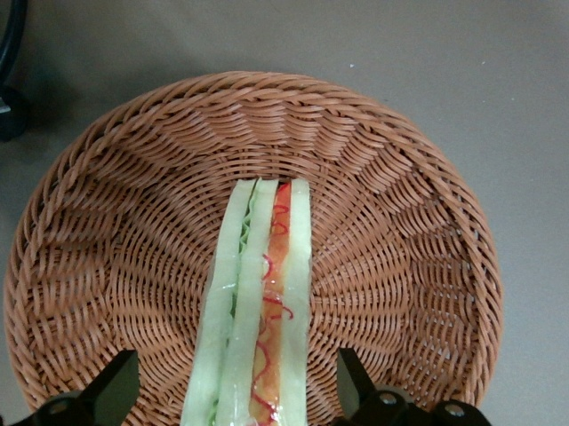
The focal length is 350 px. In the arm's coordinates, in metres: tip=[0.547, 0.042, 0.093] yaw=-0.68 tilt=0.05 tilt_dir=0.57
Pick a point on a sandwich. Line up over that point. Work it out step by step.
Sandwich: at (262, 302)
Spot straight below the gripper: (261, 327)
Error right in the picture: about 0.000 m
Error up in the picture: about 0.011 m
Picture right, in the arm's axes = (cos(yaw), sin(yaw)) = (cos(-0.68), sin(-0.68)) = (0.778, -0.629)
Picture up, in the arm's axes = (-sin(yaw), cos(yaw)) = (0.629, 0.778)
Move = error right * picture right + error up * picture up = 0.000 * (0.778, -0.629) + 0.011 * (0.629, 0.778) = (0.007, 0.009) m
Target = tip + move = (0.547, 0.042) + (0.007, 0.009) = (0.554, 0.051) m
Length of the move = sqrt(0.007^2 + 0.009^2) = 0.011 m
Lined up before the move (within 0.02 m)? 0.011 < 0.02, so yes
